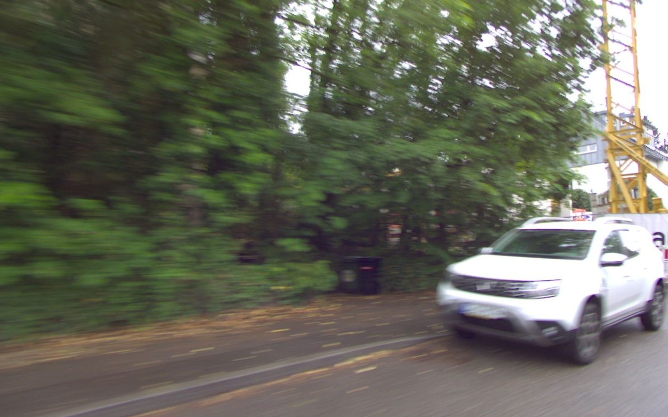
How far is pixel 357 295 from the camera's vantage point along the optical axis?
10659 millimetres

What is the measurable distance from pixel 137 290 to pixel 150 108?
3207 millimetres

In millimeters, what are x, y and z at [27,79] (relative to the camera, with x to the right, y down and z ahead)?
(-3166, -1288, 4884)

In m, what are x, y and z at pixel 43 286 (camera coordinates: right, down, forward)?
(-3.76, 0.98, 6.01)

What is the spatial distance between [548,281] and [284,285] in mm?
4631

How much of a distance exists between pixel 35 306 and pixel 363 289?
7121 mm

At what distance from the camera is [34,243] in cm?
538

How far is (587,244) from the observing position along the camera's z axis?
548 centimetres

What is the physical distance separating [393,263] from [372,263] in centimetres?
61

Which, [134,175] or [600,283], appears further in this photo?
[134,175]

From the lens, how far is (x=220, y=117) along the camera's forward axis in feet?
21.8

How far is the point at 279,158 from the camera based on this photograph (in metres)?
8.92

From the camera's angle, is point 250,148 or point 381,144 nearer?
point 250,148

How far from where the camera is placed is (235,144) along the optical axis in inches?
267

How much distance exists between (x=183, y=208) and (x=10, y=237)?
218cm

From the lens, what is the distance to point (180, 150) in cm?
674

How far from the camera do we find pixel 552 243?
6.83 metres

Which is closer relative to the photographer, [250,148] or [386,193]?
[250,148]

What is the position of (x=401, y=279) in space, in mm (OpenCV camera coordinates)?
(1618, 1635, 10558)

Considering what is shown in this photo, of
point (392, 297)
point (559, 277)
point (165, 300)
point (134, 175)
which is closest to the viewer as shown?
point (559, 277)

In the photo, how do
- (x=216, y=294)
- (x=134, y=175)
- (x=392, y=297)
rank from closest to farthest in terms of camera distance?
(x=216, y=294) < (x=134, y=175) < (x=392, y=297)

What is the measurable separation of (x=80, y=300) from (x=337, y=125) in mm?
5400

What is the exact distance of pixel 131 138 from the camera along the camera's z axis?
771cm
